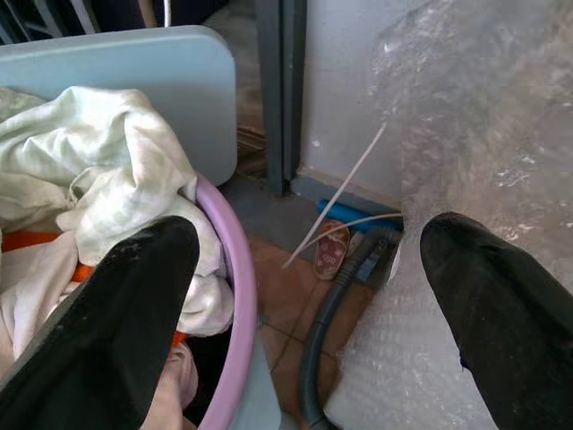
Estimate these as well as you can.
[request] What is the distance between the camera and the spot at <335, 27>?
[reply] The distance from the camera to the spot at <335, 27> is 0.683 metres.
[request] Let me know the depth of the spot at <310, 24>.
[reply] The spot at <310, 24> is at a depth of 0.697 metres.
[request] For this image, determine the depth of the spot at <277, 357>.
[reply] The distance between the lens and the spot at <277, 357> is 0.808 metres.
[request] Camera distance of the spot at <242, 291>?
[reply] The photo places the spot at <242, 291> at a depth of 0.254 metres.
